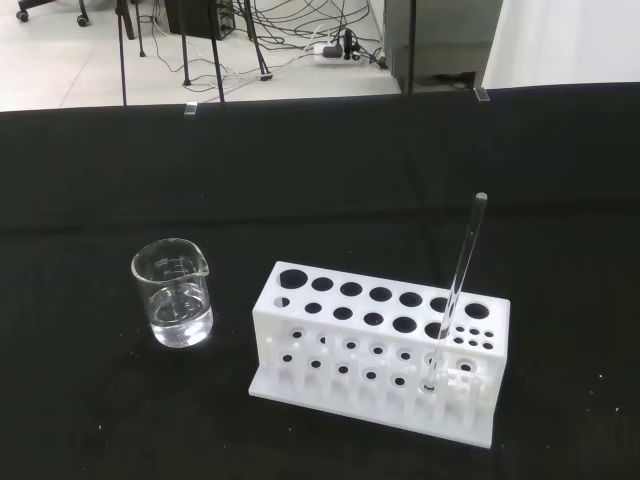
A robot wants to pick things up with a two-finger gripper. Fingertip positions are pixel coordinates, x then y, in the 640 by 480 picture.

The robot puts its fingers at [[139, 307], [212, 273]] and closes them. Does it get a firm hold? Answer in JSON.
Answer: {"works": true}

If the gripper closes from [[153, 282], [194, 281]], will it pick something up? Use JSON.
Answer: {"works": false, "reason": "too_narrow"}

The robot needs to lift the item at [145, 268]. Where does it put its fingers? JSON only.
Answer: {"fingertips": [[127, 290], [216, 267]]}

